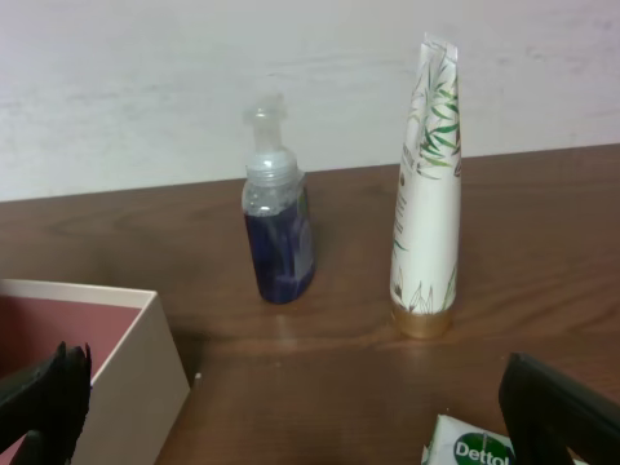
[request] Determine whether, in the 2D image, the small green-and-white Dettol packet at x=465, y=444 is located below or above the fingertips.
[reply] Below.
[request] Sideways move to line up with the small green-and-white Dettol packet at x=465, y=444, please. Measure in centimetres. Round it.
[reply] Right by 9 centimetres.
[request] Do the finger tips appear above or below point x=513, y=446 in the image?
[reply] Above.
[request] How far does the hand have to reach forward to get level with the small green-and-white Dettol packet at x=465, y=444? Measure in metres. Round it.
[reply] Approximately 0.08 metres.
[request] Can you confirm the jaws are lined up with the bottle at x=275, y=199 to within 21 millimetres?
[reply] No.
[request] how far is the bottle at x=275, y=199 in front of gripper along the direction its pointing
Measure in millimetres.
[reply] Approximately 235 millimetres.
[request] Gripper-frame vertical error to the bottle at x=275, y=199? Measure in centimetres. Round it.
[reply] Down by 4 centimetres.
